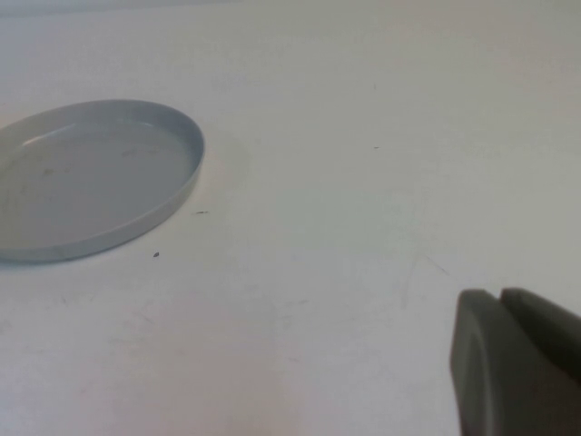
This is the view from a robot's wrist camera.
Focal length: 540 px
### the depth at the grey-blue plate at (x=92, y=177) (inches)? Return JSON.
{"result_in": 15.5}

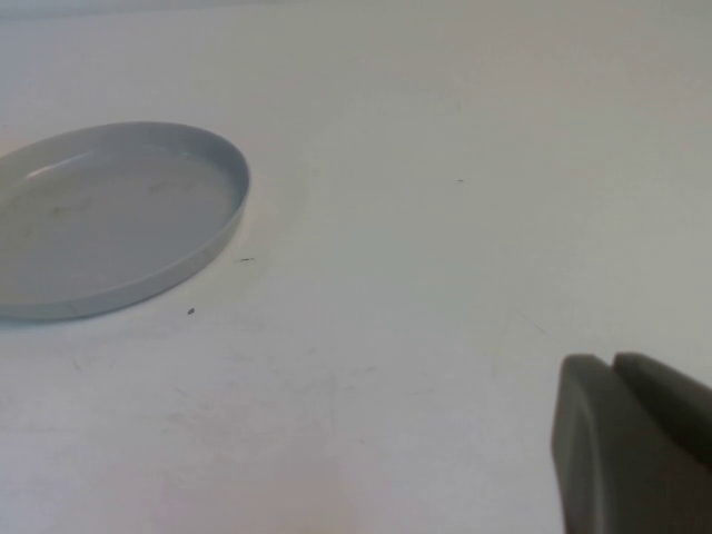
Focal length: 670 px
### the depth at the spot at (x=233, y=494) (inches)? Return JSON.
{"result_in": 10.0}

